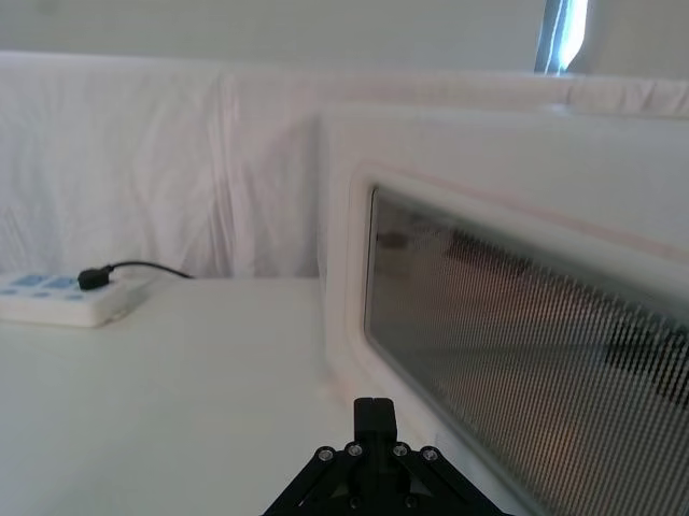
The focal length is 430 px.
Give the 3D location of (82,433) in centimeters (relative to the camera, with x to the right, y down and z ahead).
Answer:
(-21.1, 14.0, 33.5)

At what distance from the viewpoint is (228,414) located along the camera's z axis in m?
0.361

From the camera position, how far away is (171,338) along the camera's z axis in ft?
1.551

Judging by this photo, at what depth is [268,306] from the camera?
555mm

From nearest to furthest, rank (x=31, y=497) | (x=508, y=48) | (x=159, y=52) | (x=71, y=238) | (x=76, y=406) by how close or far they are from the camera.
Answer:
(x=31, y=497), (x=76, y=406), (x=71, y=238), (x=159, y=52), (x=508, y=48)

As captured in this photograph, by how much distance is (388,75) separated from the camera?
629 mm

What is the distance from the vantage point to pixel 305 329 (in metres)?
0.502

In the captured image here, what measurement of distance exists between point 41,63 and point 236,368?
509 mm

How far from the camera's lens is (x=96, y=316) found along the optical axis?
0.485 meters

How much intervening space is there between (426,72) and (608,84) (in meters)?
0.296

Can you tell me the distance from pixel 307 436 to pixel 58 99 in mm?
579

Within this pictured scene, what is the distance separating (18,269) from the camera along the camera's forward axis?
65.9cm

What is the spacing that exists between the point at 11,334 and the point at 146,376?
193mm

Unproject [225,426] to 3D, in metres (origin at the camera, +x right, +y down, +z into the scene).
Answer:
(-0.100, 0.139, 0.347)

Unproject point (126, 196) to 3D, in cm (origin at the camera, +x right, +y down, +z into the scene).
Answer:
(-33.5, -9.2, 64.1)

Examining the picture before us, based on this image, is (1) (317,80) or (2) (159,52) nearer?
(1) (317,80)

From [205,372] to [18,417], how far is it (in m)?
0.149

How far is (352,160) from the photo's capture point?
316mm

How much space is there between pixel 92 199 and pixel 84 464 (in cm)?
45.2

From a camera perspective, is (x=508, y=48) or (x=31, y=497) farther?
(x=508, y=48)

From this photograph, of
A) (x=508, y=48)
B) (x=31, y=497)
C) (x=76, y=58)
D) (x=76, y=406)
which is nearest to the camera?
(x=31, y=497)

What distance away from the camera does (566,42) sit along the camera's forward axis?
868mm

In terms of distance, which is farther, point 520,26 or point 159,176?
point 520,26
